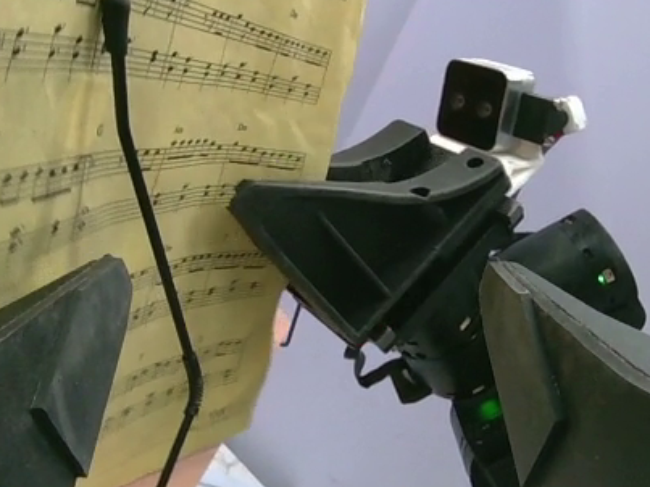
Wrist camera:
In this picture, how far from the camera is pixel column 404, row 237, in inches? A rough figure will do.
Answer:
10 in
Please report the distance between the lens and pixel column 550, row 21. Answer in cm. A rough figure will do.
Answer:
85 cm
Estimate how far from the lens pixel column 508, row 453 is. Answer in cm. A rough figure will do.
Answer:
33 cm
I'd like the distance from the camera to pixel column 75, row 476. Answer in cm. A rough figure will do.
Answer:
12 cm
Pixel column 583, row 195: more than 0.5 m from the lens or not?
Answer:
yes
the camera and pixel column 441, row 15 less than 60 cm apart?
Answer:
no
